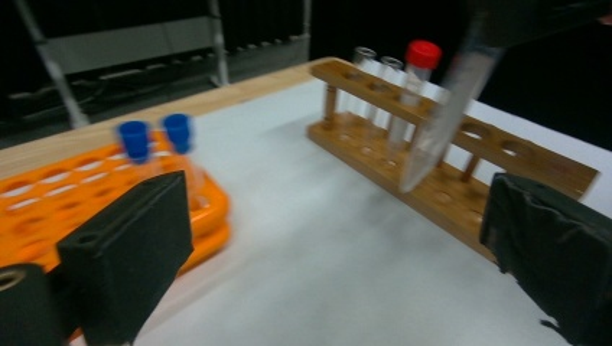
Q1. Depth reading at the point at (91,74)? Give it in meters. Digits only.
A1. 1.77

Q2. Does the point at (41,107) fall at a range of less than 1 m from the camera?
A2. No

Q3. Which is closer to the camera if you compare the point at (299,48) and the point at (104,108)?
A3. point at (104,108)

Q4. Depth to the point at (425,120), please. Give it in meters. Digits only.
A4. 0.24

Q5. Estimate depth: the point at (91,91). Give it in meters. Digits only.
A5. 1.70

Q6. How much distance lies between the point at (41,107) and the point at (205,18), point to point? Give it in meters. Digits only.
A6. 0.97

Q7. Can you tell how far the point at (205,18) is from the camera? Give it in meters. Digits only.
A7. 1.59

